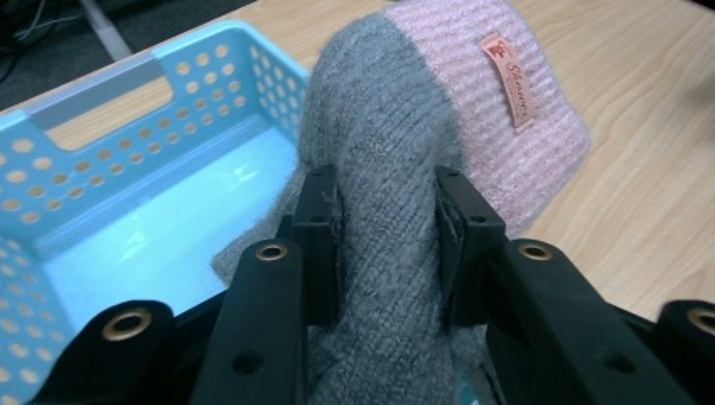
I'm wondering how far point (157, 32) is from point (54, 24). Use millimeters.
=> 376
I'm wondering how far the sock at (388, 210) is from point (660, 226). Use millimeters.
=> 288
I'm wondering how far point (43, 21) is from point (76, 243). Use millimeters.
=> 1586
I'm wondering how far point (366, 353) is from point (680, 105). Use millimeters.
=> 416
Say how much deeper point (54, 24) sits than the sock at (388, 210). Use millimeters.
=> 1240
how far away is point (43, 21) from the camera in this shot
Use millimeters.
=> 1325
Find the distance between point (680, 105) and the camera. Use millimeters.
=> 343
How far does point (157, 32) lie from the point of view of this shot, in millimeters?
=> 1334
